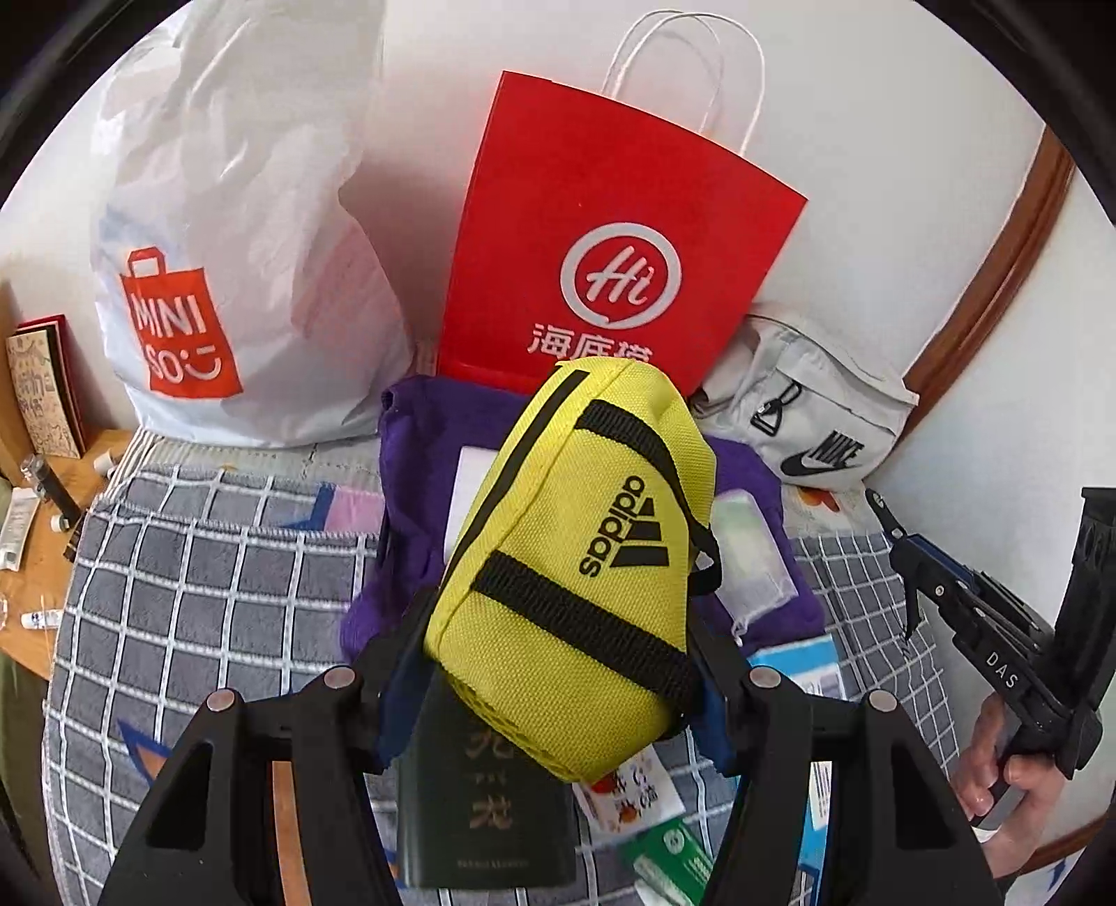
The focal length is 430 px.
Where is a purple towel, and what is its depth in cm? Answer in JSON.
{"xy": [432, 417], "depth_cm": 31.4}
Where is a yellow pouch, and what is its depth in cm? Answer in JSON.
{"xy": [556, 631], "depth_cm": 8.1}
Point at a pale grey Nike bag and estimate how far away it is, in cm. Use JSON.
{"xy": [823, 413], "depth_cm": 37.7}
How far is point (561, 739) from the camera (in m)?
0.073
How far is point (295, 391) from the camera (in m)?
0.227
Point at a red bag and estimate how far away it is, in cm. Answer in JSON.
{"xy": [614, 231], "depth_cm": 23.9}
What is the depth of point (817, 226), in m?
0.342
